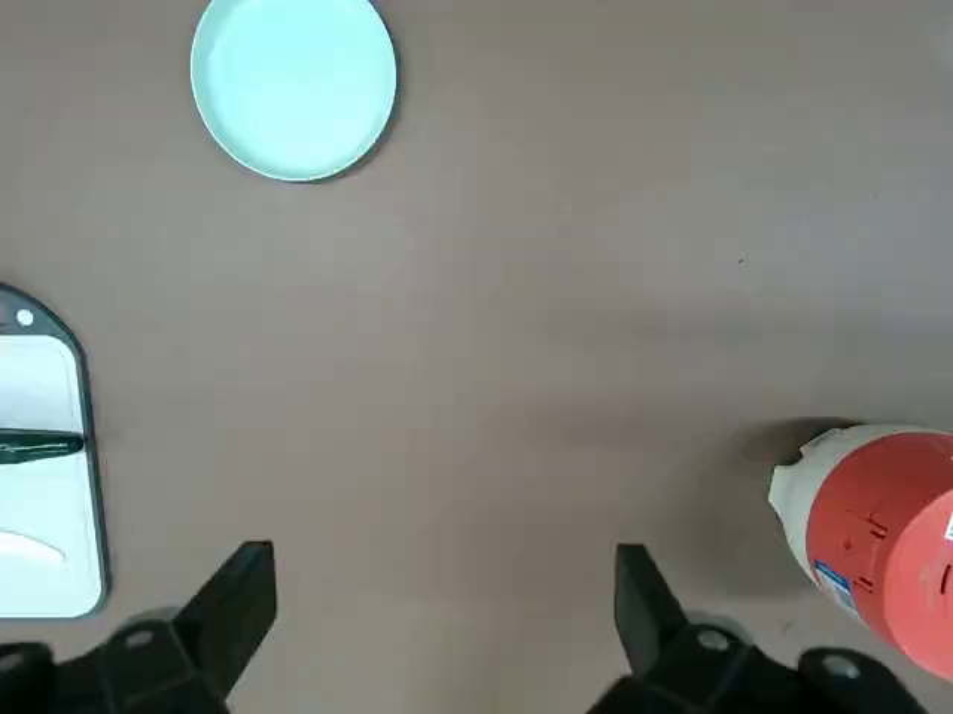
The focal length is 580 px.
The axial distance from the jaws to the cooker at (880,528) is 268 mm.
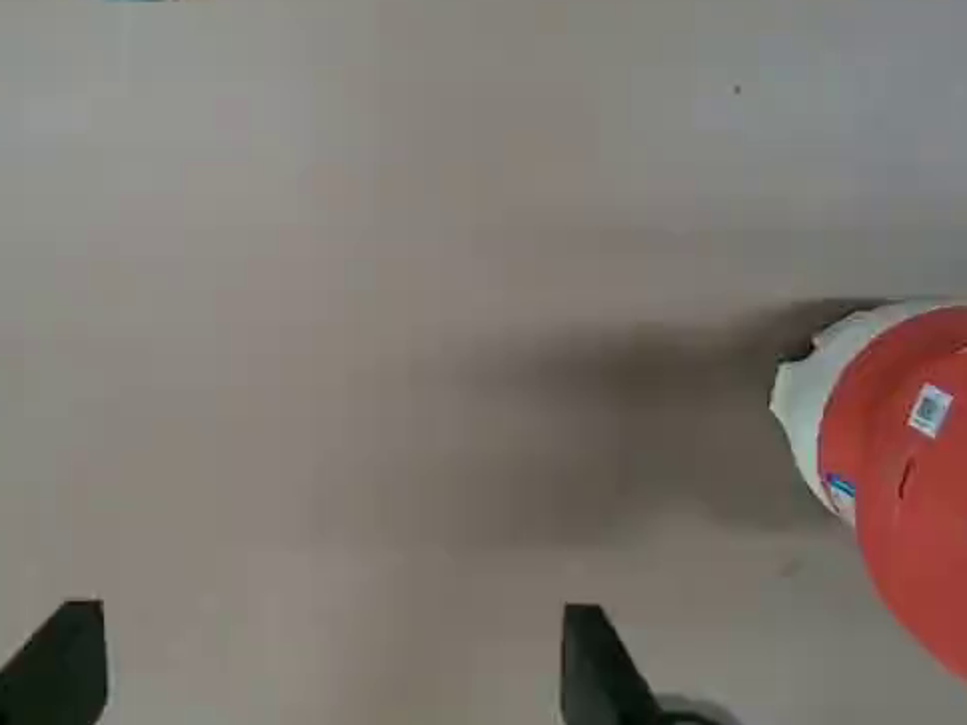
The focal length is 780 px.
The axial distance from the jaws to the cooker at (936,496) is 257 mm.
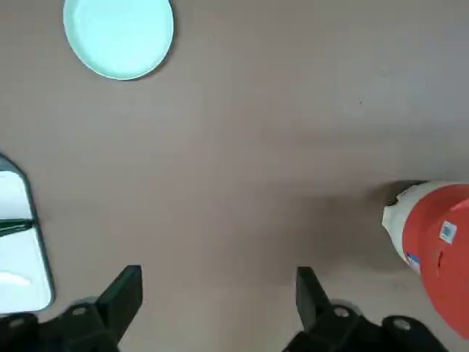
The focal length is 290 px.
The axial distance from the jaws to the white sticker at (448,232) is 245 mm.
